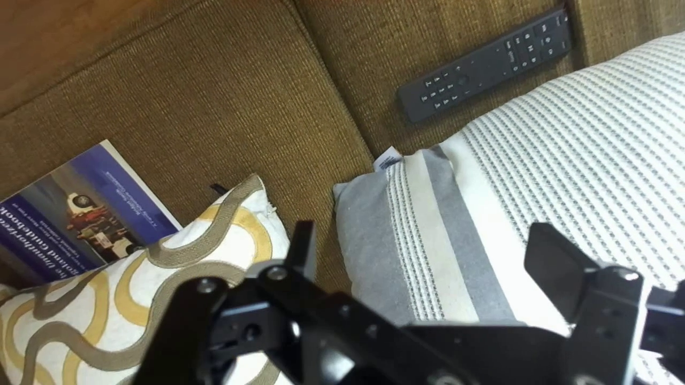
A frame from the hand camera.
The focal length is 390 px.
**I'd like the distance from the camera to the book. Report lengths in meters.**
0.498 metres.

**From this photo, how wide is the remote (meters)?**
0.042 metres.

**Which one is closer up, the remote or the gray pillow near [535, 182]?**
The gray pillow.

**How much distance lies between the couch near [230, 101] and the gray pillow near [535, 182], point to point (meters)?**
0.321 metres.

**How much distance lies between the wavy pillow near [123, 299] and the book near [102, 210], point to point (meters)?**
0.140 metres.

